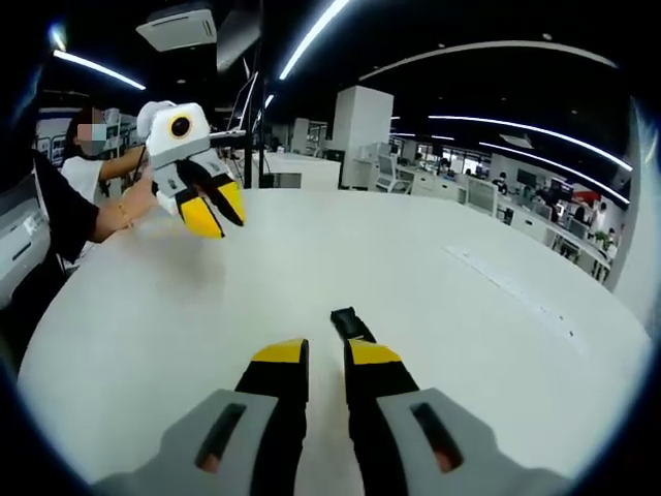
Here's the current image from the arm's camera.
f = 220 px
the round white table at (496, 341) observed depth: 146 millimetres
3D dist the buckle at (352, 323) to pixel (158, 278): 202 millimetres
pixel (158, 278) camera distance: 177 millimetres
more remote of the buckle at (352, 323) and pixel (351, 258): pixel (351, 258)
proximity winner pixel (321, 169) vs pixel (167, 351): pixel (167, 351)
